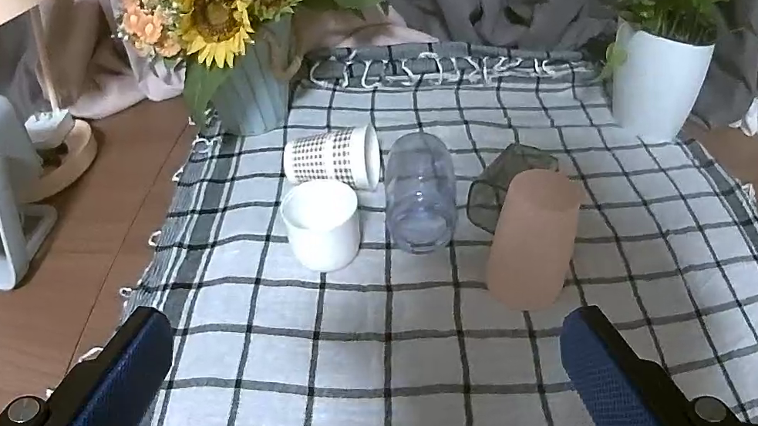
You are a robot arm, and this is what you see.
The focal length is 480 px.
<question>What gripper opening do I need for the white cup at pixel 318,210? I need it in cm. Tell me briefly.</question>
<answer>About 6.2 centimeters across.</answer>
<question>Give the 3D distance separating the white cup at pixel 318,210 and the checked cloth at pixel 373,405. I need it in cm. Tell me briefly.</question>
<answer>Best guess: 18.3 centimeters.</answer>
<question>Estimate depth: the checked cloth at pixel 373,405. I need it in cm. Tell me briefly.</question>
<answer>Depth: 31.9 centimeters.</answer>
